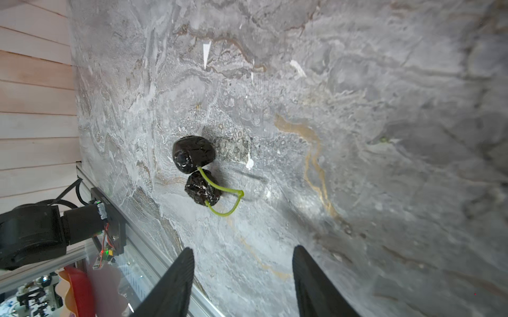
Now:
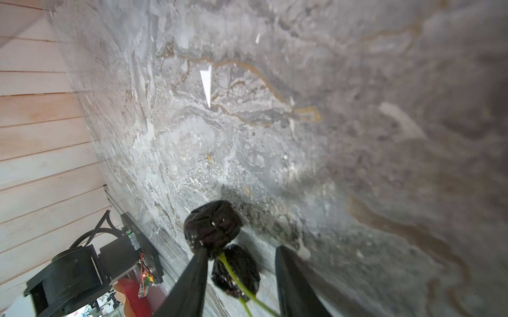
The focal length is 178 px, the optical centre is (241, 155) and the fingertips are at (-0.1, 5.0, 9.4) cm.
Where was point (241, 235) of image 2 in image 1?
[212, 164]
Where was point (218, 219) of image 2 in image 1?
[201, 144]
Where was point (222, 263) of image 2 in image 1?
[199, 173]
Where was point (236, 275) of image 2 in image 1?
[209, 179]
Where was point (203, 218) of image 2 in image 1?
[189, 140]
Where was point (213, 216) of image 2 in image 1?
[197, 142]
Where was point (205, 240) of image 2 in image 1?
[191, 154]
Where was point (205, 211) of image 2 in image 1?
[191, 138]
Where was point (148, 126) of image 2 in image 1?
[151, 88]
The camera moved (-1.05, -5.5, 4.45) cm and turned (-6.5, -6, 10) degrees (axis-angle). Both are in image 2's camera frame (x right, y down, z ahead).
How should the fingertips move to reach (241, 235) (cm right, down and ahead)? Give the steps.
In image 1: (212, 164)
Lens distortion: small
Corrected for the turn = (212, 164) rotated by (6.5, 6, -10) degrees = (231, 147)
Parallax in y = 147 − 235 = -88 px
Pixels from centre = 147 − 155 = -8 px
Depth = (focal length × move down − pixels from centre × move ahead) / parallax = (178 × (-5.5) − (-8) × 4.45) / (-88) = (-979 − (-35.6)) / (-88) = -943.4 / (-88) = 10.7 cm
Right of the camera ≈ 0.0 cm
Down from the camera ≈ 4.5 cm
From the fingertips = (right, down, depth) − fingertips = (0.0, 4.5, 10.7) − (-0.1, 5.0, 9.4) = (0.1, -0.5, 1.3) cm
Is that point where the fingertips would close? maybe
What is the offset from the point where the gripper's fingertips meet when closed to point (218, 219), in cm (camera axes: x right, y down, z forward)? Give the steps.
In image 1: (201, 144)
Lens distortion: small
Corrected for the turn = (201, 144) rotated by (6.5, 6, -10) degrees = (217, 129)
Parallax in y = 129 − 219 = -90 px
Pixels from centre = 129 − 155 = -26 px
Depth = (focal length × move down − pixels from centre × move ahead) / parallax = (178 × (-5.5) − (-26) × 4.45) / (-90) = (-979 − (-115.7)) / (-90) = -863.3 / (-90) = 9.6 cm
Right of the camera ≈ -1.2 cm
Down from the camera ≈ 3.3 cm
From the fingertips = (right, down, depth) − fingertips = (-1.2, 3.3, 9.6) − (-0.1, 5.0, 9.4) = (-1.1, -1.7, 0.2) cm
Is that point where the fingertips would close? maybe
